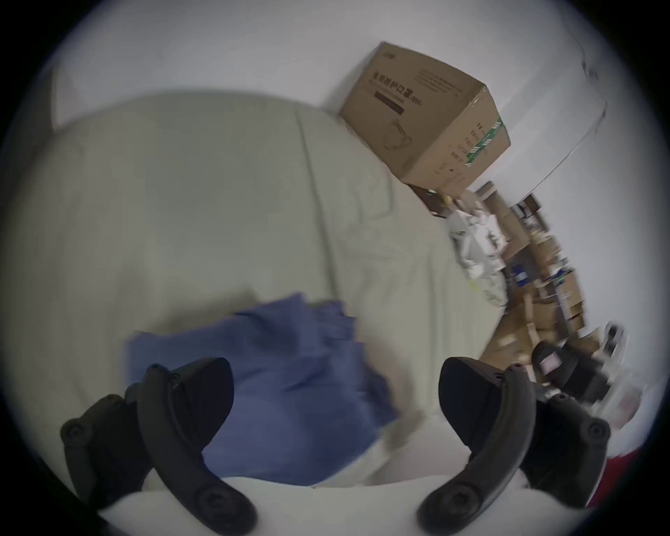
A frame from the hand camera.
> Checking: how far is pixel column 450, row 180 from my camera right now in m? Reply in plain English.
Pixel column 450, row 180 is at a depth of 0.756 metres.
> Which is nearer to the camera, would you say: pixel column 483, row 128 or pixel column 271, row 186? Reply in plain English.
Of pixel column 271, row 186 and pixel column 483, row 128, the one nearer the lens is pixel column 271, row 186.
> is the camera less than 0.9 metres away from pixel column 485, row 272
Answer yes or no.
Yes.
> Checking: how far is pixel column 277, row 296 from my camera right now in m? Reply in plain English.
The distance between the camera and pixel column 277, row 296 comes out to 0.240 metres.
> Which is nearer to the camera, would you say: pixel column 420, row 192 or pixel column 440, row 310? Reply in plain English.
Between pixel column 420, row 192 and pixel column 440, row 310, the one closer to the camera is pixel column 440, row 310.
